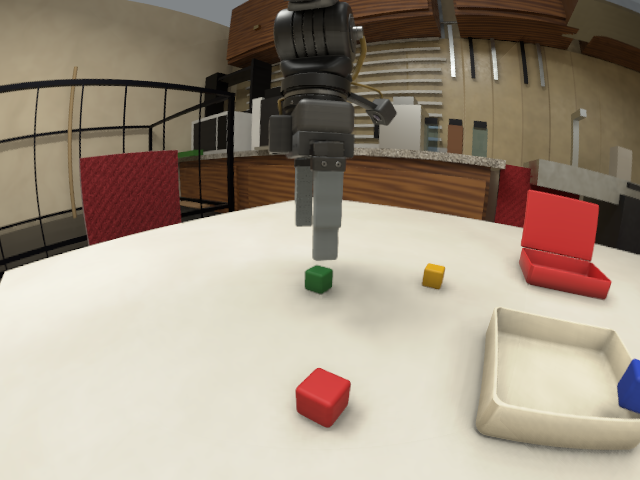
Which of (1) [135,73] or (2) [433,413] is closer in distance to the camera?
(2) [433,413]

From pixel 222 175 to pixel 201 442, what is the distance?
7.149 ft

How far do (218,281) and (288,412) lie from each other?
0.204 m

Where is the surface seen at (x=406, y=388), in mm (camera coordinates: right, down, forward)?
(58, 99, 152)

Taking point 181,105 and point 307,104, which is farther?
point 181,105

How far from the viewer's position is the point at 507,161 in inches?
58.32

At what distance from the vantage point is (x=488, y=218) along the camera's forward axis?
1.682 meters

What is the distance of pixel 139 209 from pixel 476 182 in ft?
5.072

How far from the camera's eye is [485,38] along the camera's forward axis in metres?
1.272

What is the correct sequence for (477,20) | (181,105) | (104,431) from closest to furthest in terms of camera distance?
(104,431) → (477,20) → (181,105)

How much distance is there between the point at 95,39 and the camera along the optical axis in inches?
50.17

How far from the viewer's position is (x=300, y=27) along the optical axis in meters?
0.190

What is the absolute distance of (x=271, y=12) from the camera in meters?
1.744

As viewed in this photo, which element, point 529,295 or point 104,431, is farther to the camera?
point 529,295

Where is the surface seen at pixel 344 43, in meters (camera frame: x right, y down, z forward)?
(0.022, -0.178, 0.195)

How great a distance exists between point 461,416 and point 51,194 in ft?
8.875

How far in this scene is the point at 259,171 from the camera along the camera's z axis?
5.941 feet

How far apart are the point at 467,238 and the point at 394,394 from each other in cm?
47.2

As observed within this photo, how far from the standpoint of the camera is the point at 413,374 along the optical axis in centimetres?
16.4

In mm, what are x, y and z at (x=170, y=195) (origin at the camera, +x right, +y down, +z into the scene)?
(-707, -210, 1109)

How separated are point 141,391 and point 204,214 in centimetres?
150.9

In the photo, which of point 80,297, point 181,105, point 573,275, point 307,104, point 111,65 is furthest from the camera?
point 181,105

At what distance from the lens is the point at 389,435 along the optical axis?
0.117 m
